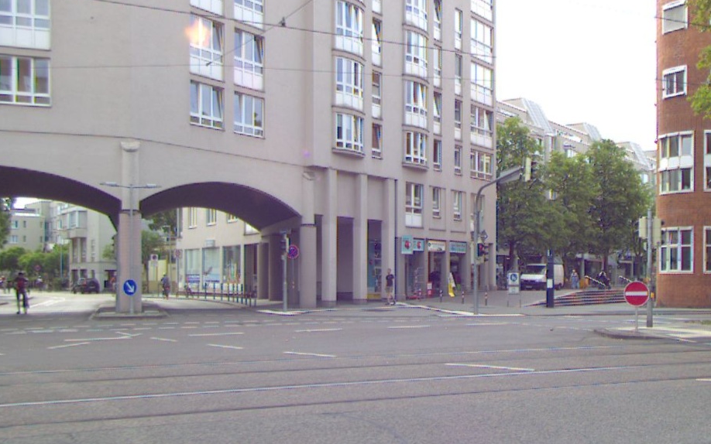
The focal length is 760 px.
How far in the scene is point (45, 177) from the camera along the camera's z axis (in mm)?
33469

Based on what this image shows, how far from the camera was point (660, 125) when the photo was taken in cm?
4100

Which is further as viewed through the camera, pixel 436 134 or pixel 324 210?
pixel 436 134

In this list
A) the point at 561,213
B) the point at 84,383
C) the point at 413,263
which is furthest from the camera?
the point at 561,213

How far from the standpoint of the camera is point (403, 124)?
140ft

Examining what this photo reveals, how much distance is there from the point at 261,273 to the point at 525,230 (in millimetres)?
21046

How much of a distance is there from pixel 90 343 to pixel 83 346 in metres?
0.65

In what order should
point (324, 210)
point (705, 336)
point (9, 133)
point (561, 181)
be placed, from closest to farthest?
point (705, 336) → point (9, 133) → point (324, 210) → point (561, 181)

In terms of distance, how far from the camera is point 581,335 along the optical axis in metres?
16.9

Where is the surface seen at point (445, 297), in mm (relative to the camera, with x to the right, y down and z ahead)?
(4726, 3813, 39536)

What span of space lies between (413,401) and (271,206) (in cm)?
3221

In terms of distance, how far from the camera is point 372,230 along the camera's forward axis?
141ft

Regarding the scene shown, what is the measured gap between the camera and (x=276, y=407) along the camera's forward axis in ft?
26.8

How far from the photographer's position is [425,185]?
44.6 meters

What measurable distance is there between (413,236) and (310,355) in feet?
101

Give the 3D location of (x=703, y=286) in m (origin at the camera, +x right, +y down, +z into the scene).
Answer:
(18.33, 3.25, 39.14)

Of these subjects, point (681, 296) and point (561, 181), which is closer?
point (681, 296)

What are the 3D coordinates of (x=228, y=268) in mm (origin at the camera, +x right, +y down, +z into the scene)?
(-8802, 3106, 53367)

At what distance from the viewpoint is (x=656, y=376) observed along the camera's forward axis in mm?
10346

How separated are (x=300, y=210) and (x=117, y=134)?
994 centimetres

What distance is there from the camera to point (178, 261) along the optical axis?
202 feet

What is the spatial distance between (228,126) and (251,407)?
86.9ft

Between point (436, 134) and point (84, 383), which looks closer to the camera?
point (84, 383)
